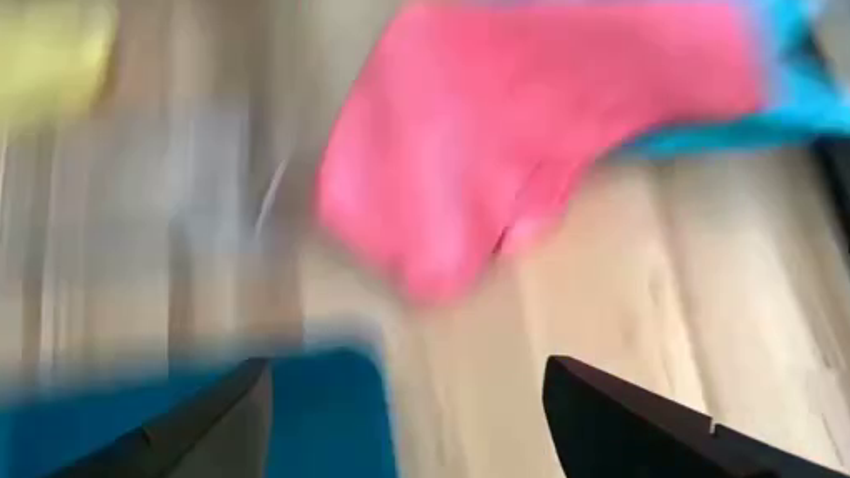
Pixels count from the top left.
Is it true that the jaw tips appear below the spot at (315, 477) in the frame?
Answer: No.
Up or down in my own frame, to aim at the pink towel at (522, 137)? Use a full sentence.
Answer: Going by the hand-eye camera, the hand must shift toward the pink towel at (522, 137) up.
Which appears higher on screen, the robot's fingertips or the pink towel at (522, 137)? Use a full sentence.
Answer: The pink towel at (522, 137) is higher in the image.
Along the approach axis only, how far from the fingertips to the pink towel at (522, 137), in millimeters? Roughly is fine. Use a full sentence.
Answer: Only counting the approach direction, the pink towel at (522, 137) is forward of the fingertip plane by 244 millimetres.
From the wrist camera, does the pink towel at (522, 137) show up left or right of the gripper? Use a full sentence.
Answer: In this image, the pink towel at (522, 137) sits on the gripper's right.
